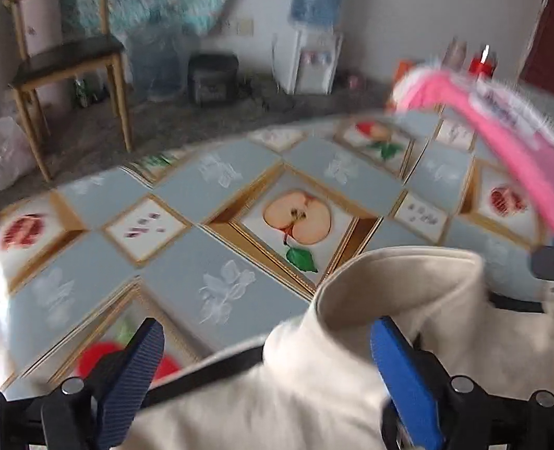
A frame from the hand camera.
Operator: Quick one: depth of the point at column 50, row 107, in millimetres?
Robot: roughly 1151 mm
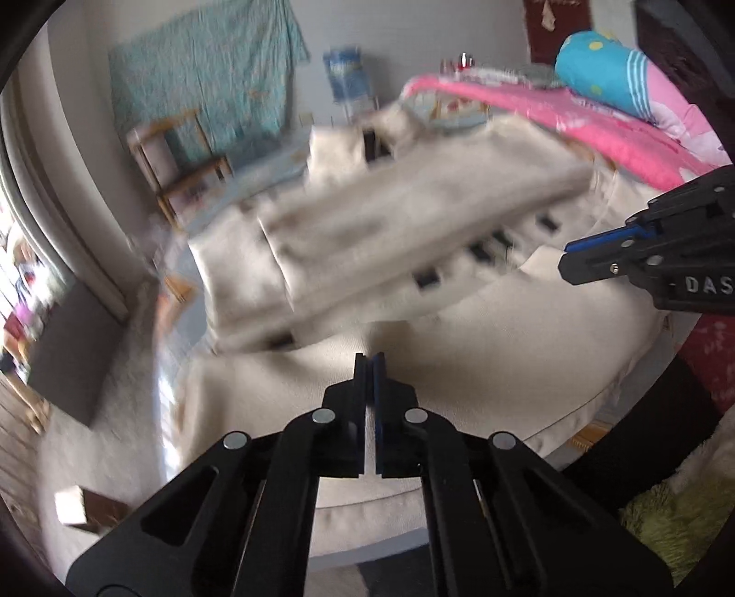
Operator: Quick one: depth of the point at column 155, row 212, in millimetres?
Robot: roughly 1376 mm
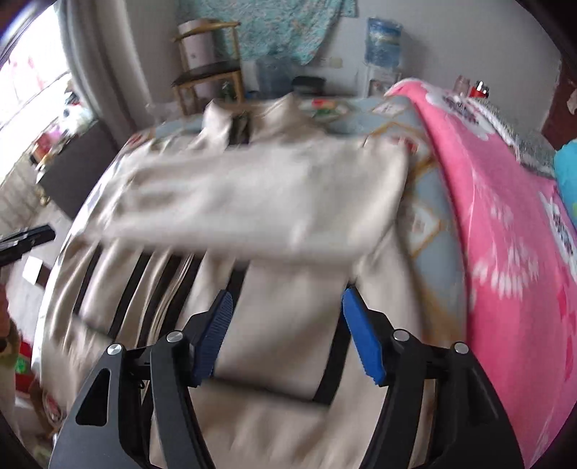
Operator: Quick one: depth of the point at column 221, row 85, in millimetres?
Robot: roughly 1437 mm
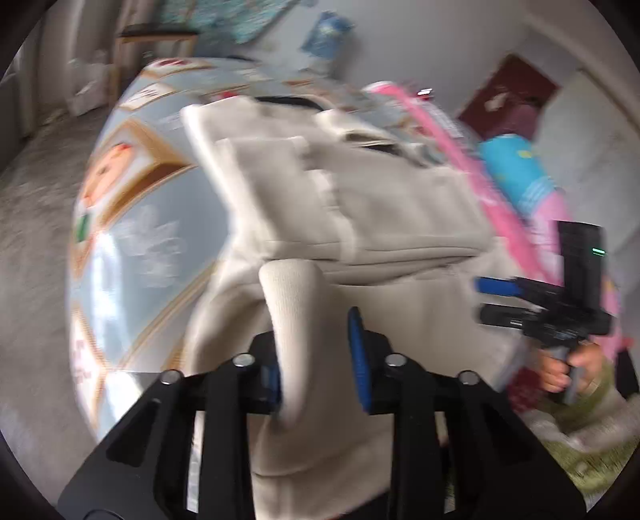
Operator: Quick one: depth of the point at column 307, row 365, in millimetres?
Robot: roughly 76 mm
